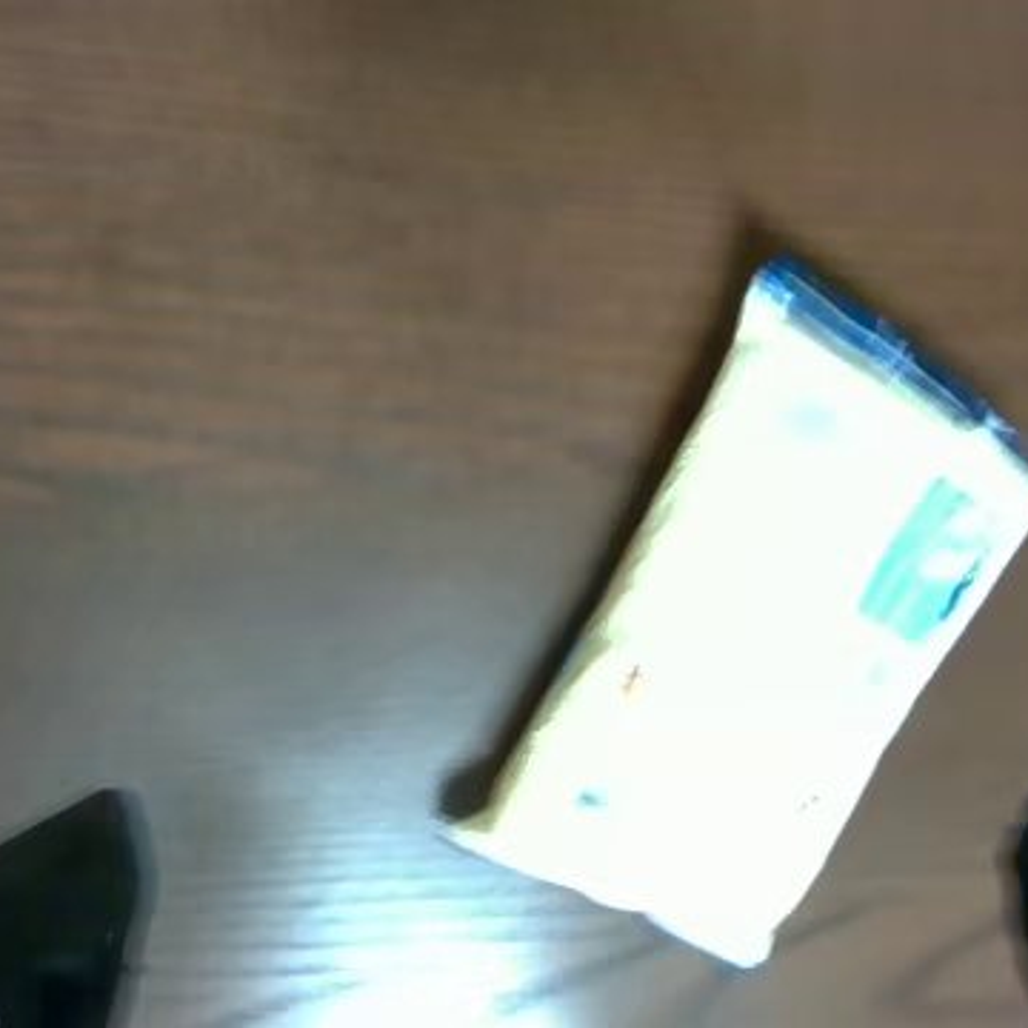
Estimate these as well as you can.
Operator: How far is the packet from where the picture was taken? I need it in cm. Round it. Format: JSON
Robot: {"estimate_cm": 31}
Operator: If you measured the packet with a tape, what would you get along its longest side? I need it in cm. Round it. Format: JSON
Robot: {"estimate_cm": 21}
